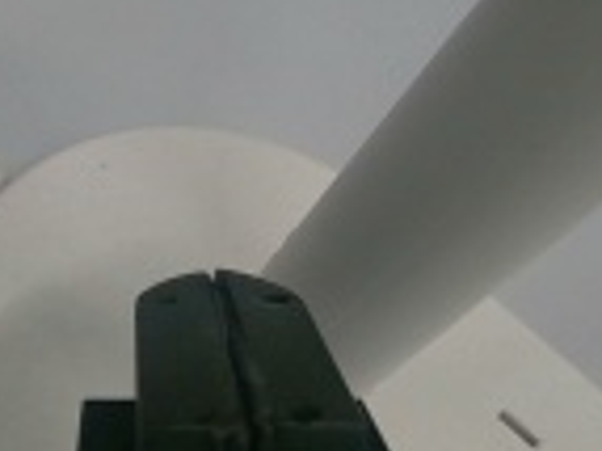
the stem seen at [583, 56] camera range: 0.082 meters
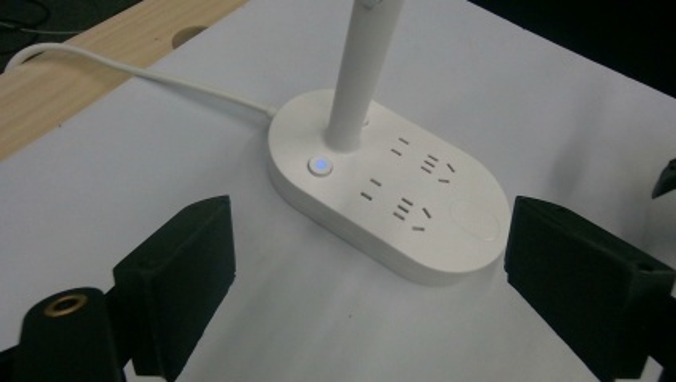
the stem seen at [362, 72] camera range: 0.180 meters
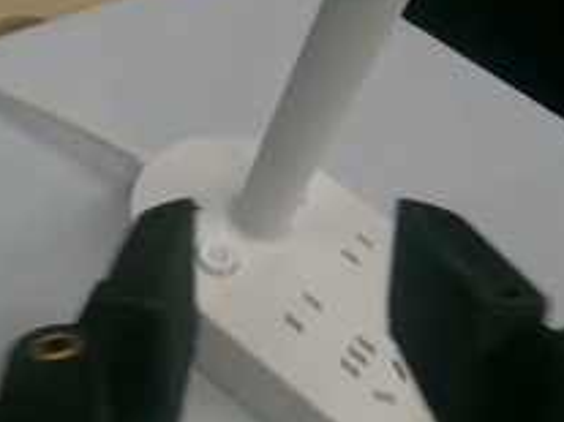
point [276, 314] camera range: 0.209 meters
